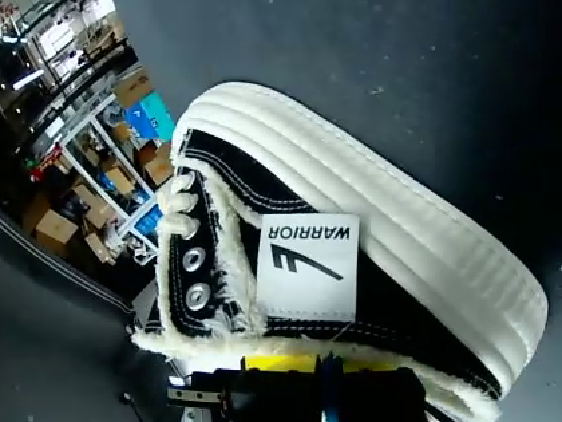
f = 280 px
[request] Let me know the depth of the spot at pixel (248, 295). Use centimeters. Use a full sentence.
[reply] The depth of the spot at pixel (248, 295) is 9.5 centimeters.
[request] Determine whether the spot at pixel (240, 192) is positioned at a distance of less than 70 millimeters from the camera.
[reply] No.
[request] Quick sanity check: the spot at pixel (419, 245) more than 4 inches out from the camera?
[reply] No.
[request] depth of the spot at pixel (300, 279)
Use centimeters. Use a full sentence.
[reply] From the viewpoint of this photo, the spot at pixel (300, 279) is 9.0 centimeters away.
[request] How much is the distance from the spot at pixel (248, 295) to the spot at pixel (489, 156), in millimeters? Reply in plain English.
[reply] Straight-line distance, the spot at pixel (248, 295) to the spot at pixel (489, 156): 89 millimeters.
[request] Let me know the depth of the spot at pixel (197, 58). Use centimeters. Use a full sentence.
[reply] The spot at pixel (197, 58) sits 18.0 centimeters from the camera.
